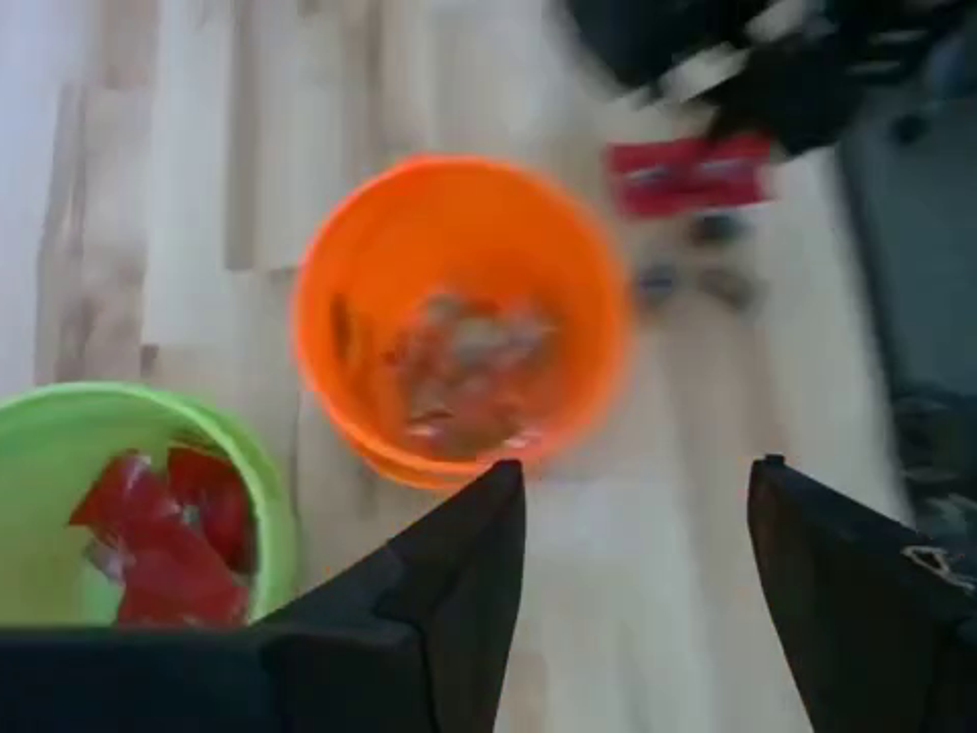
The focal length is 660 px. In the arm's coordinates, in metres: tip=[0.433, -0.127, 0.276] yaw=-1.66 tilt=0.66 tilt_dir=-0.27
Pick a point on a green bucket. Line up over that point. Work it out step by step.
Green bucket: at (45, 440)
Where the gripper would land: (531, 550)
Gap right in the picture ≈ -0.217 m
Gap up in the picture ≈ 0.041 m
Picture right, in the arm's axes = (cos(yaw), sin(yaw)) = (cos(-1.66), sin(-1.66)) = (-0.089, -0.996)
Picture up, in the arm's axes = (-sin(yaw), cos(yaw)) = (0.996, -0.089)
Move = gap right × picture right + gap up × picture up = -0.217 × (-0.089, -0.996) + 0.041 × (0.996, -0.089) = (0.060, 0.212) m
Goal = tip + move = (0.433, -0.127) + (0.060, 0.212) = (0.493, 0.085) m
Distance to move = √(0.060² + 0.212²) = 0.220 m
Lined up already (within 0.02 m)? 0.220 ≥ 0.02, so no
